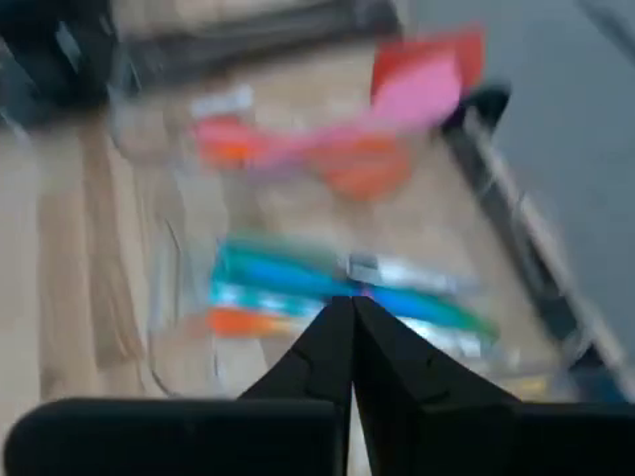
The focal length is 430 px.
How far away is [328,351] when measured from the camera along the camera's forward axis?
7.4 cm

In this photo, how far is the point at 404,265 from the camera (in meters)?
0.373

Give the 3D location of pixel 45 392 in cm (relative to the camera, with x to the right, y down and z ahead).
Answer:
(-21.1, 11.9, 32.8)

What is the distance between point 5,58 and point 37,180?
15.6 centimetres

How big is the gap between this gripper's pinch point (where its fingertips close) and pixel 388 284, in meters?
0.258

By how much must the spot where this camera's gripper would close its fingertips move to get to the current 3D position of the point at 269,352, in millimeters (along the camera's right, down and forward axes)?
(-47, 72, 232)

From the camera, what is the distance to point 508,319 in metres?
0.351

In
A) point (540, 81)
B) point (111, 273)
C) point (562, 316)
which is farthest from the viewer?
point (540, 81)

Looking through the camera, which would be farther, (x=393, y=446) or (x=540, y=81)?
(x=540, y=81)

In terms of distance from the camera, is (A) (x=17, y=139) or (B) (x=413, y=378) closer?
(B) (x=413, y=378)

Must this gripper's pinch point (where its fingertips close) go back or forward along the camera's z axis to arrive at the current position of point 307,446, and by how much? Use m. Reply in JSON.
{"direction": "back", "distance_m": 0.075}

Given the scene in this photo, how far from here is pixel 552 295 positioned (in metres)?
0.350

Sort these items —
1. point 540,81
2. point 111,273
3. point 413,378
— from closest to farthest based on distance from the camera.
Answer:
point 413,378
point 111,273
point 540,81

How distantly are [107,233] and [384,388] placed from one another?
0.376 meters

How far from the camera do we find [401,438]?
0.066m

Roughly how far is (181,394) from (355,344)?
28.6 cm

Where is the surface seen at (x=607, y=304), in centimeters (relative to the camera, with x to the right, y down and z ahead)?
(26.4, 6.1, 39.3)

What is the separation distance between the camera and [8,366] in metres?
0.337

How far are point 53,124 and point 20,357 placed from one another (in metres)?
0.242

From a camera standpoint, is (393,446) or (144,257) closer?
(393,446)

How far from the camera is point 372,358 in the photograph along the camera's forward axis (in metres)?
0.081

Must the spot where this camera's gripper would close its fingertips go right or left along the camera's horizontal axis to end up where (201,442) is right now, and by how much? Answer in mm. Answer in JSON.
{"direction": "left", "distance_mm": 18}

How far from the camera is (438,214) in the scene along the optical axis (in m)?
0.395

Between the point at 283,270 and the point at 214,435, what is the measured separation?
0.325 meters

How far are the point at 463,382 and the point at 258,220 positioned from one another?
1.112 feet

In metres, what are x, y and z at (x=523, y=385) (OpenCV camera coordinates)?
(0.157, 0.113, 0.329)

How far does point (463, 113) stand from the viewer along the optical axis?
1.388 feet
